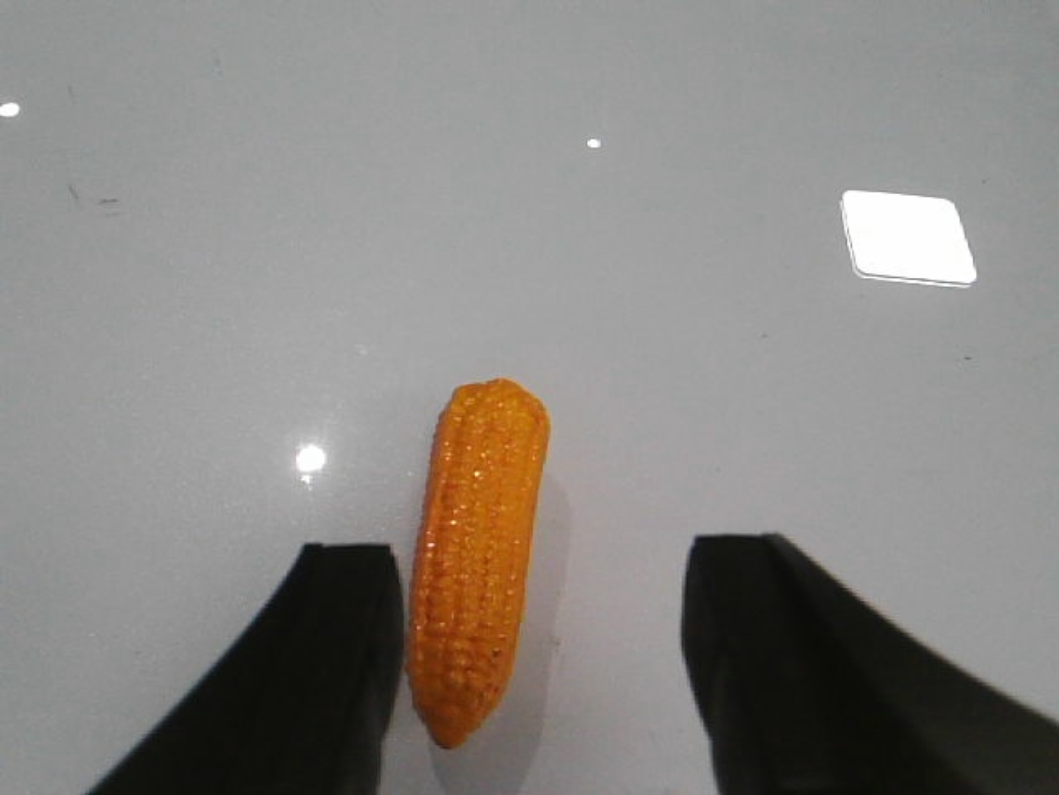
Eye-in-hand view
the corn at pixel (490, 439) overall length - 134 mm
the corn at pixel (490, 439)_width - 39 mm
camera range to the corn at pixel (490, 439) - 309 mm
